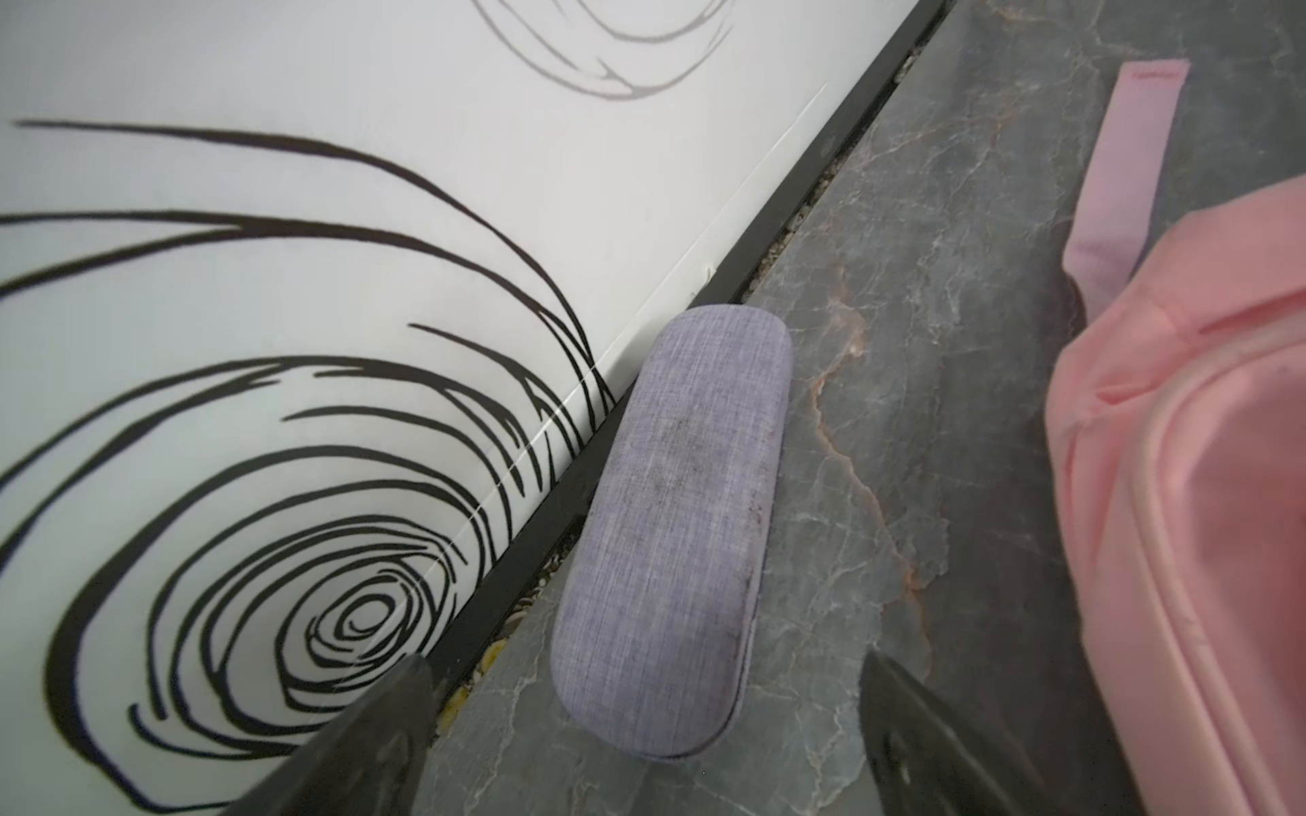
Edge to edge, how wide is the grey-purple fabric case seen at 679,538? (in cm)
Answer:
about 6 centimeters
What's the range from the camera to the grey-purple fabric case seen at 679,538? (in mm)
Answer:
about 147 millimeters
